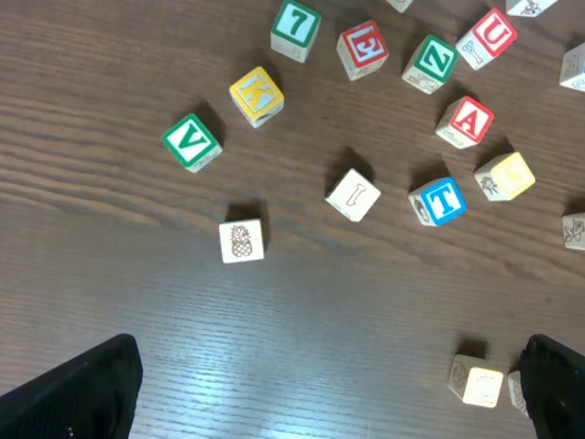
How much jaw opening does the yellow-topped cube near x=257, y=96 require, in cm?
3.1cm
